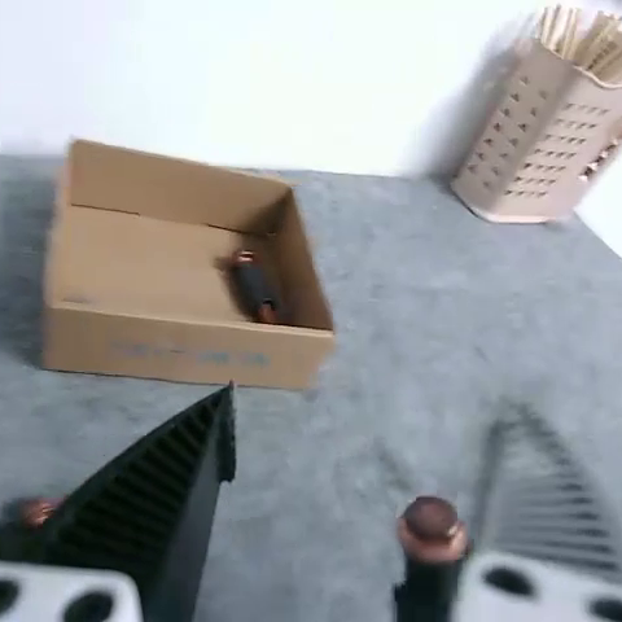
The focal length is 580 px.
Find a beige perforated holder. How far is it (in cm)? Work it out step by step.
Location: (563, 117)
Opposite edges: (511, 221), (593, 77)
Size in pixels = sqrt((593 - 511)^2 + (221 - 77)^2) = 166 px
Physical size: about 15.2 cm
Depth = focal length * physical size / size in pixels = 580 * 15.2 / 166 = 53.1 cm
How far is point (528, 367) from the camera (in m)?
0.44
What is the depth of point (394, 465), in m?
0.34
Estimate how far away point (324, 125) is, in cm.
52.8
